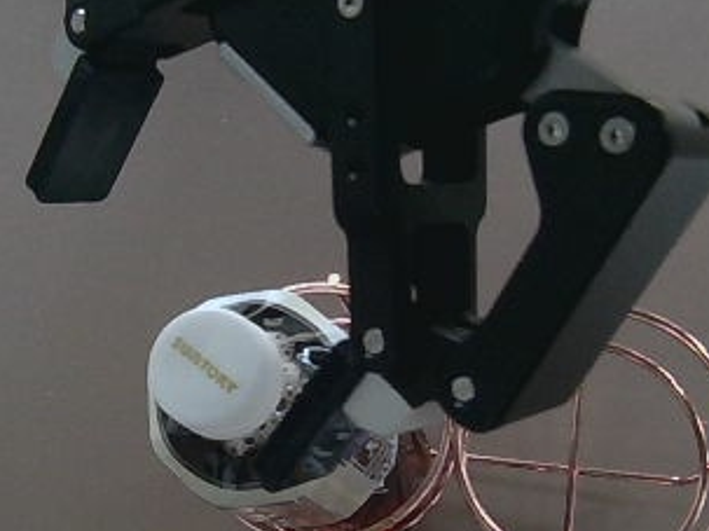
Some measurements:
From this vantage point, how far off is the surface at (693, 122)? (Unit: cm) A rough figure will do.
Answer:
About 15 centimetres from the camera.
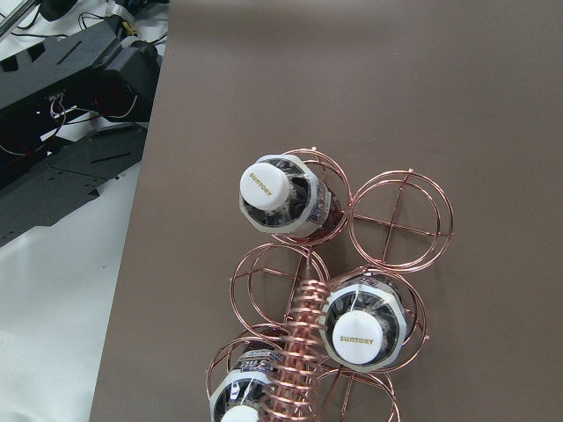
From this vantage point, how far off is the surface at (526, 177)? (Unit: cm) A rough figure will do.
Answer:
About 43 centimetres from the camera.
